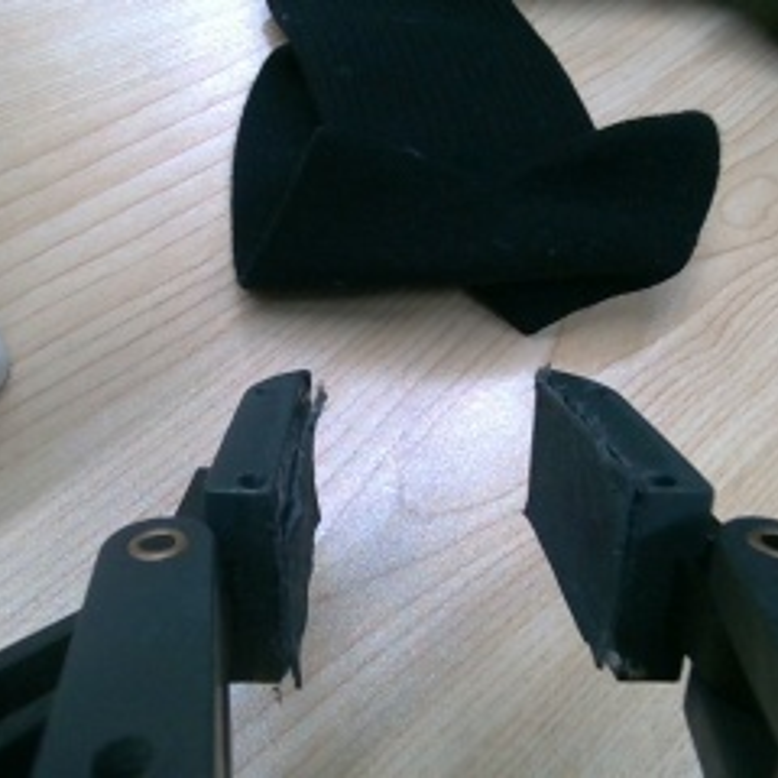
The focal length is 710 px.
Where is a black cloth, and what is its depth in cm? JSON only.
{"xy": [432, 170], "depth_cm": 16.2}
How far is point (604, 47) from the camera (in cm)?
21.8
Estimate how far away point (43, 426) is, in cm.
14.4
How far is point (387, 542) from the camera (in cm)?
13.5
